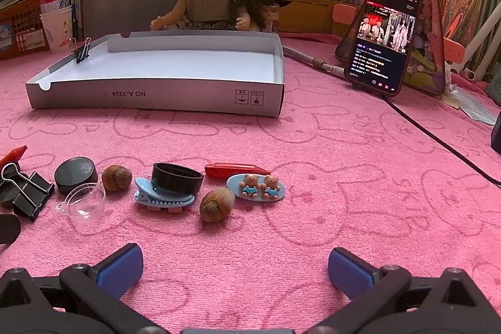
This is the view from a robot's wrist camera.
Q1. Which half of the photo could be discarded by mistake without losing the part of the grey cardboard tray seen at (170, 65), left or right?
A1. right

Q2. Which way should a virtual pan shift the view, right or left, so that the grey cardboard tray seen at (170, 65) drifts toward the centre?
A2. left

